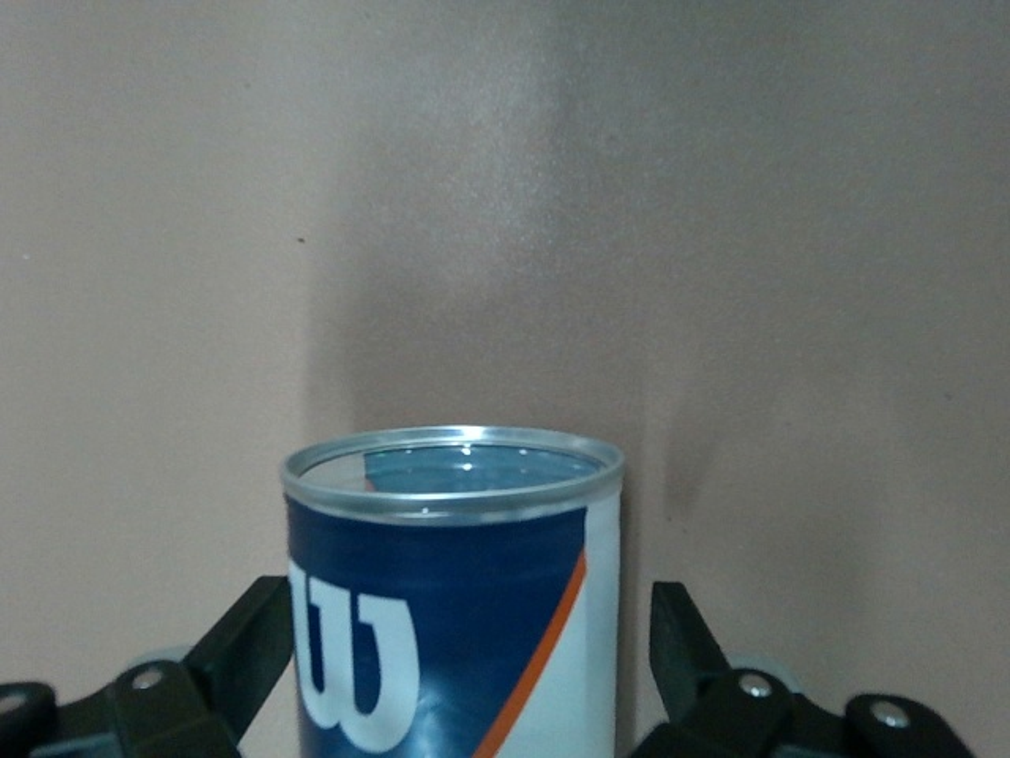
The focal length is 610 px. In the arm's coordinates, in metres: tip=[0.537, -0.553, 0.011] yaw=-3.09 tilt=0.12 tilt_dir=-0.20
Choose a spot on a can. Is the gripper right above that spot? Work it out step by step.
Can: at (455, 610)
Going straight down, the gripper lands at: (471, 617)
Offset right in the image ≈ 0.008 m, after correcting for the viewing angle (in raw pixels, the point is left of the landing spot)
Offset up in the image ≈ 0.026 m
Image right, in the arm's axes = (cos(yaw), sin(yaw)) = (cos(-3.09), sin(-3.09)) = (-0.999, -0.052)
Image up, in the arm's axes = (-sin(yaw), cos(yaw)) = (0.052, -0.999)
Move = offset right × image right + offset up × image up = 0.008 × (-0.999, -0.052) + 0.026 × (0.052, -0.999) = (-0.007, -0.026) m
New position = tip + move = (0.537, -0.553) + (-0.007, -0.026) = (0.530, -0.579) m
Length of the move = √((-0.007)² + (-0.026)²) = 0.027 m
Lined up (within 0.02 m)? 0.027 ≥ 0.02, so no
